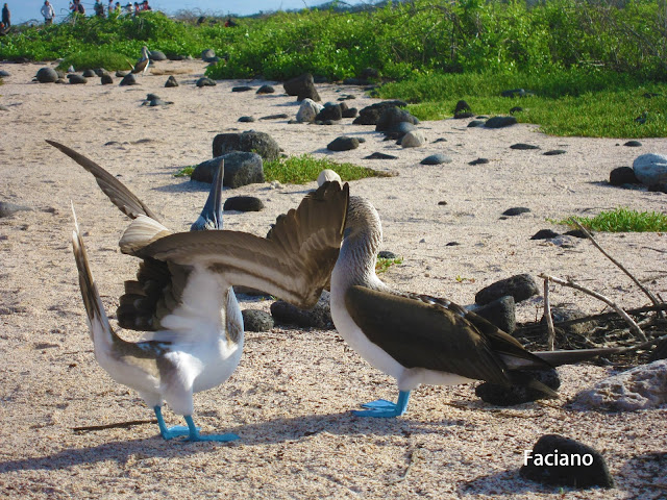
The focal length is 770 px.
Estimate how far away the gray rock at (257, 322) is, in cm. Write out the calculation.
Endpoints: (243, 320), (273, 320)
True span ≈ 20.2 cm
Span in pixels = 273 - 243 = 30 px
Depth = focal length · true span / span in pixels = 770 · 20.2 / 30 = 518.5 cm
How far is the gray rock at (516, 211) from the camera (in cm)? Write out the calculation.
Endpoints: (501, 214), (530, 209)
True span ≈ 29.2 cm
Span in pixels = √((530 - 501)² + (214 - 209)²) = 29 px
Depth = focal length · true span / span in pixels = 770 · 29.2 / 29 = 775.3 cm
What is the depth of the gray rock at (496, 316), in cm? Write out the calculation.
Endpoints: (473, 311), (515, 311)
True span ≈ 24.5 cm
Span in pixels = 515 - 473 = 42 px
Depth = focal length · true span / span in pixels = 770 · 24.5 / 42 = 449.2 cm
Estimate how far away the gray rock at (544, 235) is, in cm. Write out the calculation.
Endpoints: (531, 236), (559, 235)
True span ≈ 24.6 cm
Span in pixels = √((559 - 531)² + (236 - 235)²) = 28 px
Depth = focal length · true span / span in pixels = 770 · 24.6 / 28 = 676.5 cm
